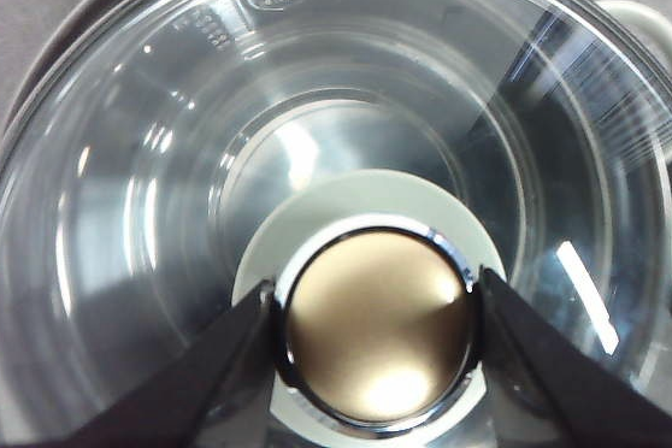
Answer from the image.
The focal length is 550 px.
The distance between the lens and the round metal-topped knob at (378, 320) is 11.6 cm.
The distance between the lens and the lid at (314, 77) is 26.1 cm.
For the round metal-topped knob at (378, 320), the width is 3.9 cm.
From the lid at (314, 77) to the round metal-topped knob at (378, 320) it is 16.5 cm.
